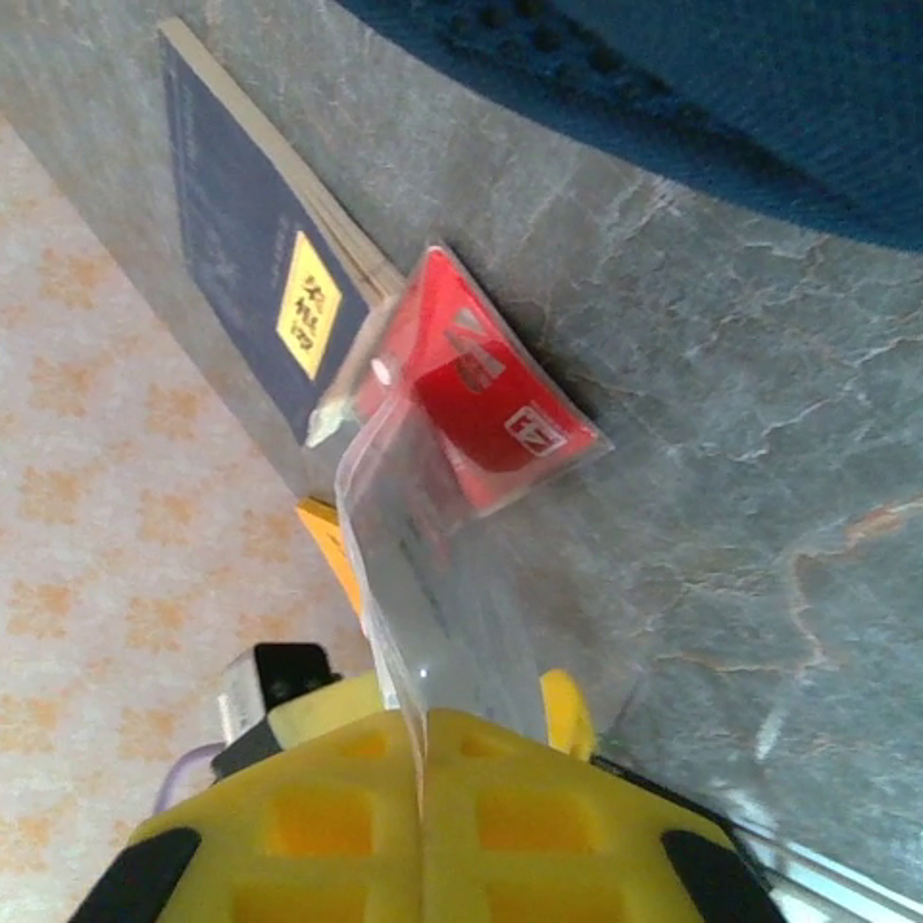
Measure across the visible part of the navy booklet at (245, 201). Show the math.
Physical span ≈ 13.6 cm
Edge pixels: (165, 80), (358, 372)
Span in pixels = √((358 - 165)² + (372 - 80)²) = 350 px
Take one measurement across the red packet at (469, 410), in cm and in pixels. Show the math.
Physical span ≈ 8.2 cm
Edge pixels: (392, 318), (532, 486)
Span in pixels = √((532 - 392)² + (486 - 318)²) = 219 px
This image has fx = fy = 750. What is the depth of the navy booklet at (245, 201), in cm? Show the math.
Depth = focal length · physical span / span in pixels = 750 · 13.6 / 350 = 29.1 cm
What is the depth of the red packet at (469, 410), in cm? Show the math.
Depth = focal length · physical span / span in pixels = 750 · 8.2 / 219 = 28.1 cm
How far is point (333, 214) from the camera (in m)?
0.265
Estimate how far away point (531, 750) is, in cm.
7.7
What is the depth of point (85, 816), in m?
0.625
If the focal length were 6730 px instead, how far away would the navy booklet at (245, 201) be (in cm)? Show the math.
Depth = focal length · physical span / span in pixels = 6730 · 13.6 / 350 = 261.5 cm
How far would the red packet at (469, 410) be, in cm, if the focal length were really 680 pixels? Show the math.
Depth = focal length · physical span / span in pixels = 680 · 8.2 / 219 = 25.5 cm
